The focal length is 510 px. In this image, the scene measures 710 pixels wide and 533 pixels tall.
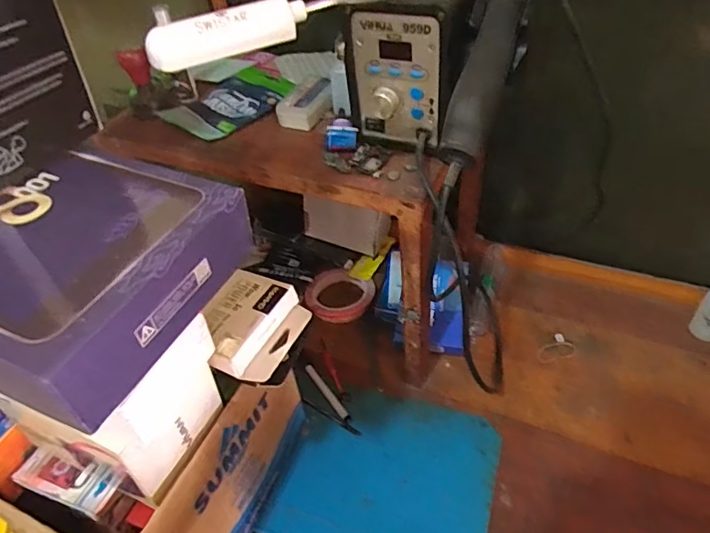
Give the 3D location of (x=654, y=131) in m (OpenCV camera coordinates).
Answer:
(0.444, -0.200, 0.739)

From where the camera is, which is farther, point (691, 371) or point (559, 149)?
point (559, 149)

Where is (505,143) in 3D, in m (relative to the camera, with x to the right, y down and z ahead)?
(0.235, -0.191, 0.783)

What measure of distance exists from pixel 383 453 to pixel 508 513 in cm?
15.0

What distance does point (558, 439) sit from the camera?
585mm

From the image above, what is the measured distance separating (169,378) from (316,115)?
312mm

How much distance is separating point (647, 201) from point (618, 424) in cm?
36.1

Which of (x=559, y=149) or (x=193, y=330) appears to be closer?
(x=193, y=330)

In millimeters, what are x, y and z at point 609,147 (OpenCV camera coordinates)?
(389, -182, 764)

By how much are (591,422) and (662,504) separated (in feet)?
0.342

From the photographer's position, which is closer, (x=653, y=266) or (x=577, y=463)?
(x=577, y=463)

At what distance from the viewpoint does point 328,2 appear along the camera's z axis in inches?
12.12

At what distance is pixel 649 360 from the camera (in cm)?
64.9

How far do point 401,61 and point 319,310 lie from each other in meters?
0.419

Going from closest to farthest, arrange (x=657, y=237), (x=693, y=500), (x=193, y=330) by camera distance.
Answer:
1. (x=193, y=330)
2. (x=693, y=500)
3. (x=657, y=237)

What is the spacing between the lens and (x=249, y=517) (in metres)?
0.534

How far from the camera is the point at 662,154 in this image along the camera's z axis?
741 mm

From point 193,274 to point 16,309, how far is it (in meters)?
0.167

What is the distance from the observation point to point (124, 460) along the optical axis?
35.4cm

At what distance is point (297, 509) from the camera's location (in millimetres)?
568

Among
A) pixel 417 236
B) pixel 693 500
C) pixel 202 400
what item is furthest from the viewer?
pixel 693 500

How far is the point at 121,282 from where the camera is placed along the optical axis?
23.2 cm

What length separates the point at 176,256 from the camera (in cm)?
24.6
